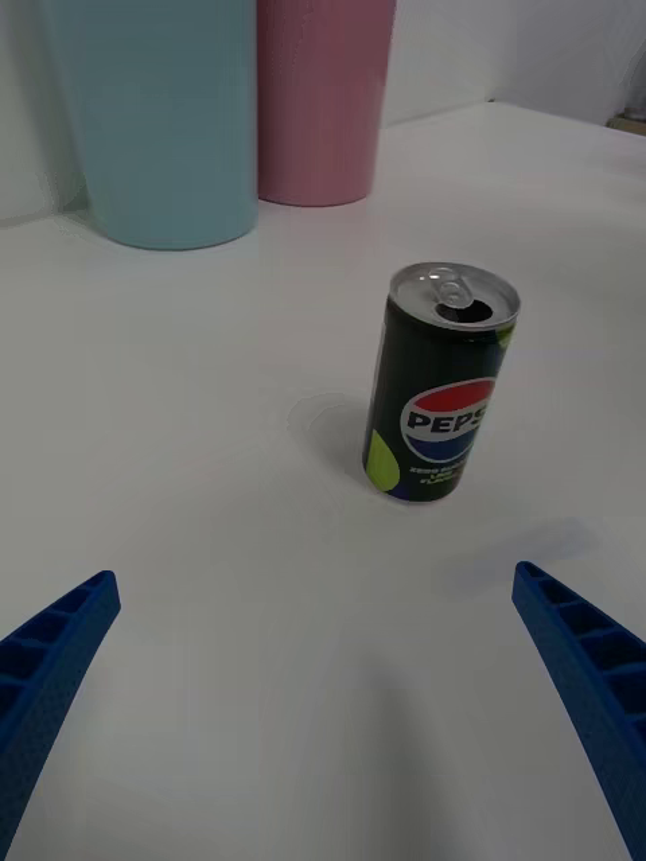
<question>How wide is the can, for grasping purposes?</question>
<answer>The span of the can from edge to edge is 49 millimeters.</answer>
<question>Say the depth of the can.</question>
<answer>The camera sees the can at a depth of 210 millimeters.</answer>
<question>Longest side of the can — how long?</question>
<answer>At full length, the can measures close to 113 millimeters.</answer>
